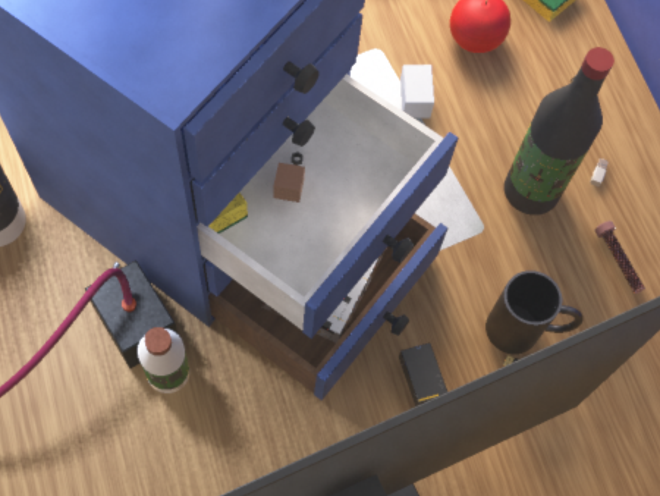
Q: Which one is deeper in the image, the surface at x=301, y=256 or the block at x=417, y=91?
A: the block at x=417, y=91
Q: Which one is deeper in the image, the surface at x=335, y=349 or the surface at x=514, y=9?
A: the surface at x=514, y=9
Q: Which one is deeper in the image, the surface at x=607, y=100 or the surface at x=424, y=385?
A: the surface at x=607, y=100
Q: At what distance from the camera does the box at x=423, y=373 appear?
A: 1.21 m
